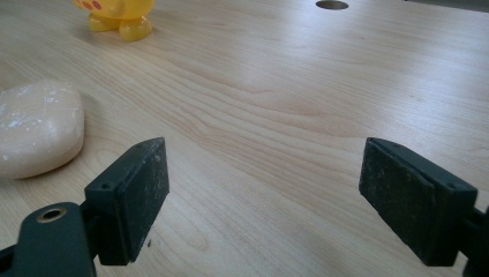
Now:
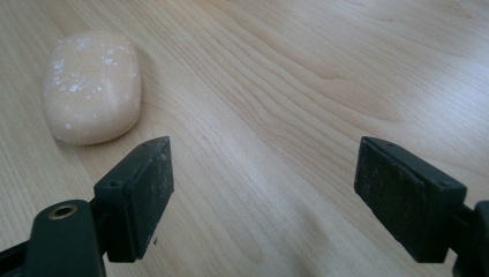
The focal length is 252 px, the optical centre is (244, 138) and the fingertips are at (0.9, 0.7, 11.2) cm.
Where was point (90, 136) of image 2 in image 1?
[29, 165]
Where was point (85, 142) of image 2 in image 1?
[25, 172]
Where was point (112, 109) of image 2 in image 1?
[53, 136]
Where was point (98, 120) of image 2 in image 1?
[38, 148]
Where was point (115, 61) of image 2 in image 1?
[57, 99]
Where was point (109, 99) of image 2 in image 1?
[49, 128]
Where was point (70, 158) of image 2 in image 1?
[8, 193]
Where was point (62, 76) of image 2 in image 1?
[2, 116]
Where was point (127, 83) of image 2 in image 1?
[69, 115]
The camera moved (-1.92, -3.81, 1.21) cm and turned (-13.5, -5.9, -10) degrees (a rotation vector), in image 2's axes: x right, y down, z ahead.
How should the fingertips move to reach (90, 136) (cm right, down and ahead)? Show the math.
Same point in image 1: (29, 165)
Lens distortion: small
Without the rotation = (29, 165) rotated by (13.5, 5.9, 10) degrees = (71, 72)
Parallax in y = 72 - 136 = -64 px
Pixels from centre = 72 - 138 = -66 px
Depth = (focal length × move down - pixels from centre × move ahead) / parallax = (252 × (-3.81) - (-66) × 1.21) / (-64) = (-960.12 - (-79.86)) / (-64) = -880.26 / (-64) = 13.8 cm
Right of the camera = (x - centre x) × depth / focal length = (90 - 244) × 13.8 / 252 = -8.4 cm
Down from the camera = (y - centre y) × depth / focal length = (136 - 138) × 13.8 / 252 = -0.1 cm
Offset = (right, down, depth) - fingertips = (-8.4, -0.1, 13.8) - (0.9, 0.7, 11.2) = (-9.3, -0.8, 2.6) cm
Between the fingers? no
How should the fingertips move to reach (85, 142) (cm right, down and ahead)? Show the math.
Same point in image 1: (25, 172)
Lens distortion: small
Without the rotation = (25, 172) rotated by (13.5, 5.9, 10) degrees = (67, 78)
Parallax in y = 78 - 142 = -64 px
Pixels from centre = 78 - 138 = -60 px
Depth = (focal length × move down - pixels from centre × move ahead) / parallax = (252 × (-3.81) - (-60) × 1.21) / (-64) = (-960.12 - (-72.6)) / (-64) = -887.52 / (-64) = 13.9 cm
Right of the camera = (x - centre x) × depth / focal length = (85 - 244) × 13.9 / 252 = -8.8 cm
Down from the camera = (y - centre y) × depth / focal length = (142 - 138) × 13.9 / 252 = 0.2 cm
Offset = (right, down, depth) - fingertips = (-8.8, 0.2, 13.9) - (0.9, 0.7, 11.2) = (-9.7, -0.5, 2.7) cm
Between the fingers? no
